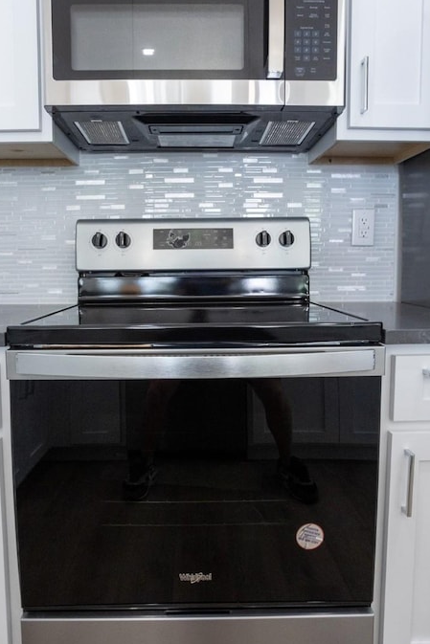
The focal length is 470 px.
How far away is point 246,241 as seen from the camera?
1.42 meters

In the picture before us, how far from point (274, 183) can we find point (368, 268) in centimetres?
42

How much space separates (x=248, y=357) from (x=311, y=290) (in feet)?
2.18

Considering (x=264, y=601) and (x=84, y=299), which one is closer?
(x=264, y=601)

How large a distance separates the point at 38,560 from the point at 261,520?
0.50 metres

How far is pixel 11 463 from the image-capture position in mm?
1045

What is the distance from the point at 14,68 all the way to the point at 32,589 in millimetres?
1273

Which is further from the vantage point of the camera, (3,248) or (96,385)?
(3,248)

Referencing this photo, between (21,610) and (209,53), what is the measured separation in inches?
54.7

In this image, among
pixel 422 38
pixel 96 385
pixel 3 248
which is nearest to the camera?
pixel 96 385

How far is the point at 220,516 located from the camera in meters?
1.05

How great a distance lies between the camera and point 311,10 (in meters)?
1.11

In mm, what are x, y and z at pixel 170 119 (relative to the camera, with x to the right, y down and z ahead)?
(-121, -557, 1254)

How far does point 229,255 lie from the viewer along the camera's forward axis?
1.42 m

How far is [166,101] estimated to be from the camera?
1.13m

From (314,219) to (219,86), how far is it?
57cm

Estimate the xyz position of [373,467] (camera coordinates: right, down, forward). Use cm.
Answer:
(35, 32, 106)

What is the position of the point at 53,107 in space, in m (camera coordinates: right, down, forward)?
(-0.41, -0.54, 1.14)

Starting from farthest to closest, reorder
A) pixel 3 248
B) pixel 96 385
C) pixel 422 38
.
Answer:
pixel 3 248 → pixel 422 38 → pixel 96 385

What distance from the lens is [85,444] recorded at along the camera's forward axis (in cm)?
102

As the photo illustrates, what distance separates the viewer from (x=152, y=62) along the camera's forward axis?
3.69 ft

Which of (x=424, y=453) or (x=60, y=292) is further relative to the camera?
(x=60, y=292)

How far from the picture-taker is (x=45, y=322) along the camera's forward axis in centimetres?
106
